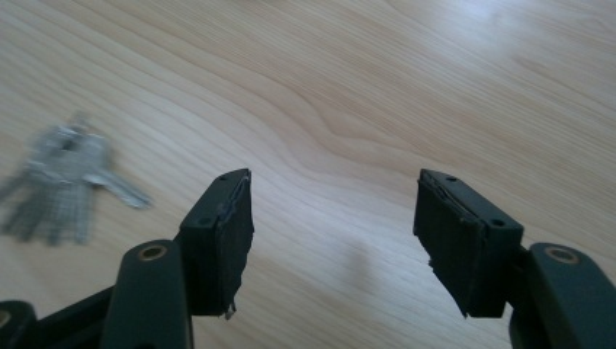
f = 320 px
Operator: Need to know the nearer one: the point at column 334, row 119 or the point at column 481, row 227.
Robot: point at column 481, row 227
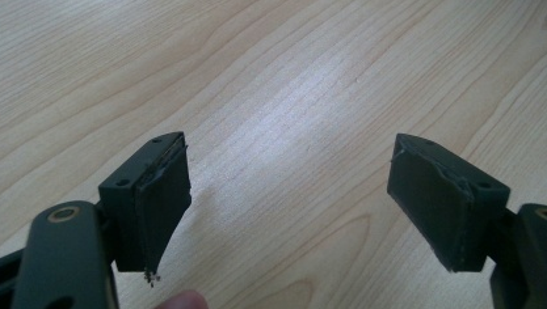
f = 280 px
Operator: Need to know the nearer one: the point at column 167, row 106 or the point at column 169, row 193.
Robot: point at column 169, row 193
